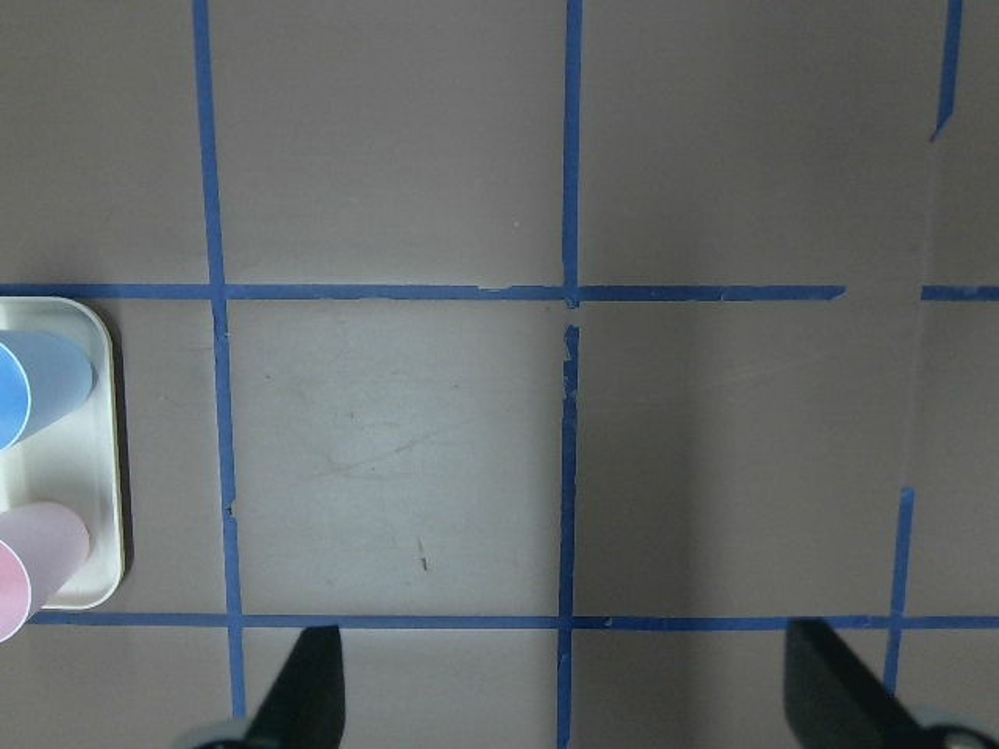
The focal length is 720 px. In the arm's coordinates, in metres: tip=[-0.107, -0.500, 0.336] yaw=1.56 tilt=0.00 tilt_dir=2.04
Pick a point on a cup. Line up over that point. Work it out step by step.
Cup: at (42, 537)
Going straight down, the gripper lands at: (523, 404)
Gap right in the picture ≈ -0.311 m
Gap up in the picture ≈ -0.072 m
Picture right, in the arm's axes = (cos(yaw), sin(yaw)) = (cos(1.56), sin(1.56)) = (0.011, 1.000)
Picture up, in the arm's axes = (-sin(yaw), cos(yaw)) = (-1.000, 0.011)
Move = gap right · picture right + gap up · picture up = -0.311 · (0.011, 1.000) + (-0.072) · (-1.000, 0.011) = (0.069, -0.312) m
Target = tip + move = (-0.107, -0.500) + (0.069, -0.312) = (-0.038, -0.812) m
Length of the move = √(0.069² + (-0.312)²) = 0.320 m
Lined up to begin with (within 0.02 m)? 0.320 ≥ 0.02, so no
